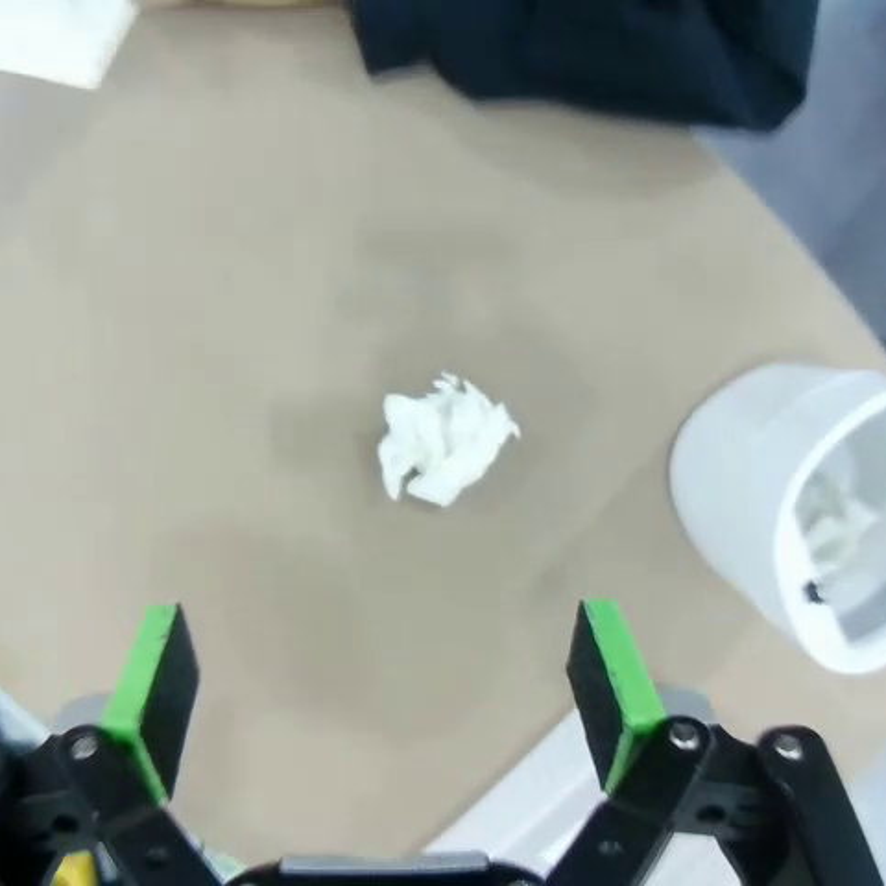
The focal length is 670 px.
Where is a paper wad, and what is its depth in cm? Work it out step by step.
Location: (443, 440)
Endpoints: (384, 486), (478, 392)
Span in pixels = √((478 - 384)² + (486 - 392)²) = 133 px
Real span ≈ 7.4 cm
Distance from the camera = focal length × real span / span in pixels = 670 × 7.4 / 133 = 37.3 cm
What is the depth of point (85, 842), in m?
0.085
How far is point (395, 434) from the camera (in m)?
0.359
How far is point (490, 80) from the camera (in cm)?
32.4
